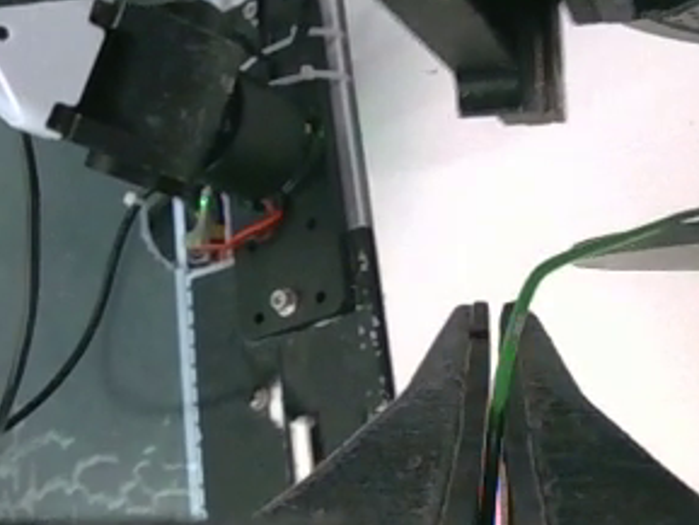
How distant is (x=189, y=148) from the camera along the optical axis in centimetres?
47.7

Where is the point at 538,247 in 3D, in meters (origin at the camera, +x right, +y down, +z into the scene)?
(0.089, -0.007, 0.481)

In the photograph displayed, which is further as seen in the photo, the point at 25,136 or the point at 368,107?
the point at 25,136

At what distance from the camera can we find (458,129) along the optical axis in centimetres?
52.2

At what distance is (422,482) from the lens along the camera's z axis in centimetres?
8.5

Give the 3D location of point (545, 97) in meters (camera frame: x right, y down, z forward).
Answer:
(0.030, -0.025, 0.157)

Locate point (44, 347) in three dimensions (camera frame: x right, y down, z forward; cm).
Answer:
(-18.0, 5.0, 66.7)

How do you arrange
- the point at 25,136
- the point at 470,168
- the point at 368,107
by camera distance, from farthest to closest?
the point at 25,136, the point at 368,107, the point at 470,168

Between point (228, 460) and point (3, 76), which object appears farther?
point (228, 460)

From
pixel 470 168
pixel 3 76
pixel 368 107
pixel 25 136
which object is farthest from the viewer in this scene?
pixel 25 136

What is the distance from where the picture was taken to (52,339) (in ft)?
2.18

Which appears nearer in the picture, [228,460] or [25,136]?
[228,460]

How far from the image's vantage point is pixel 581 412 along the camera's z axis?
0.328 feet

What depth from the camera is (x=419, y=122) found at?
53.7 centimetres

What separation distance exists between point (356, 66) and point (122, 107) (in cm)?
15.5

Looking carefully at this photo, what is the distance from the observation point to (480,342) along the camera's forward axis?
0.12 meters

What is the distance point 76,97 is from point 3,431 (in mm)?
299

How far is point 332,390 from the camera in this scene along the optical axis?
1.752 ft

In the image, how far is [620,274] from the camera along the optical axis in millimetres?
454

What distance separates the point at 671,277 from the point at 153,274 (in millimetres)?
310

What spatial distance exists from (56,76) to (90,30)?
0.02m

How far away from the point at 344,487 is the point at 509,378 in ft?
0.10
